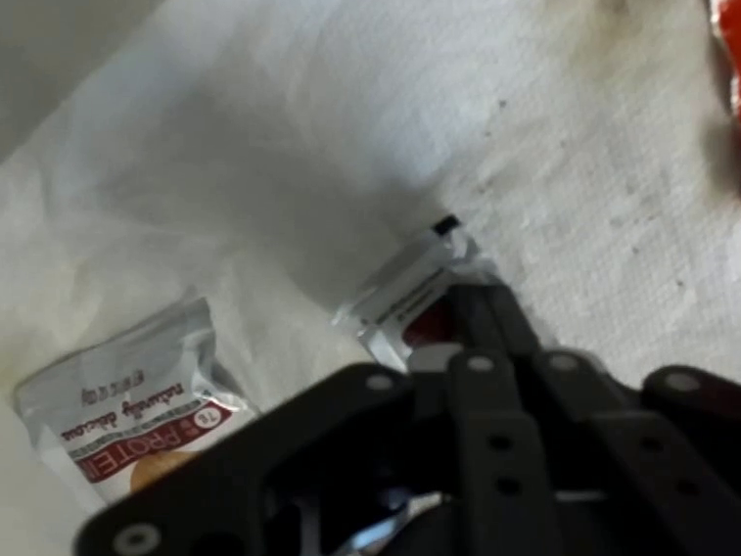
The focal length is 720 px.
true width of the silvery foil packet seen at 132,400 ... 3.3 cm
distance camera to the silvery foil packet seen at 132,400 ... 18.6 cm
